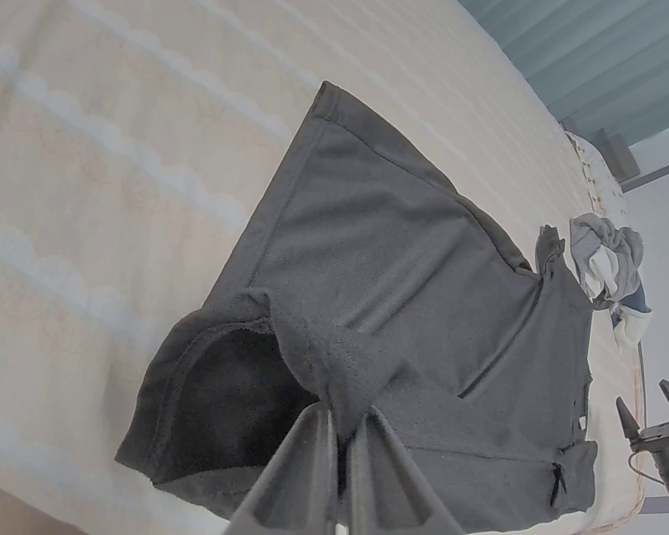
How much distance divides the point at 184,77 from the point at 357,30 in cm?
25.1

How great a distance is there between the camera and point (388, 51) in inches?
13.39

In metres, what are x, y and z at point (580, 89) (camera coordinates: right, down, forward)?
(1.325, -0.943, 1.204)

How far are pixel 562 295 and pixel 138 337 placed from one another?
0.543 metres

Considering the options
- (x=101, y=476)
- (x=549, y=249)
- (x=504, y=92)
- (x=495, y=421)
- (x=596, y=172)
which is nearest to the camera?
(x=101, y=476)

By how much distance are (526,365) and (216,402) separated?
317 millimetres

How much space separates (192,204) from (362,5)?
0.407m

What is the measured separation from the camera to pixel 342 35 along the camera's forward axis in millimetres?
291

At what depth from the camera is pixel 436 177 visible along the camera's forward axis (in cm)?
28.2

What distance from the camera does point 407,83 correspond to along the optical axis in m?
0.339

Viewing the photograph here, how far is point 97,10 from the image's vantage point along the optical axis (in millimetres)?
139

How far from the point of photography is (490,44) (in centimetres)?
81.8

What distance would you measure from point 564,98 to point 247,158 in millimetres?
1915

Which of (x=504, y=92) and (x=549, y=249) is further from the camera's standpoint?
(x=504, y=92)

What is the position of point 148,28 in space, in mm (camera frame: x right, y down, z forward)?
(-134, -168, 161)

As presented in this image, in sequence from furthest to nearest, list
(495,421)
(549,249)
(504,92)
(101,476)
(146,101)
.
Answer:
(504,92), (549,249), (495,421), (146,101), (101,476)

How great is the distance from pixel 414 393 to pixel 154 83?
0.268m

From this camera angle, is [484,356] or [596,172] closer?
[484,356]

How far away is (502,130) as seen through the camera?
1.663ft

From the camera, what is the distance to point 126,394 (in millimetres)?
116

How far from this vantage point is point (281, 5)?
0.248m

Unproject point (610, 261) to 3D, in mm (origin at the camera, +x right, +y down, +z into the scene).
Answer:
(585, -6, 513)

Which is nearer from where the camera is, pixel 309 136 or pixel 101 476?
pixel 101 476
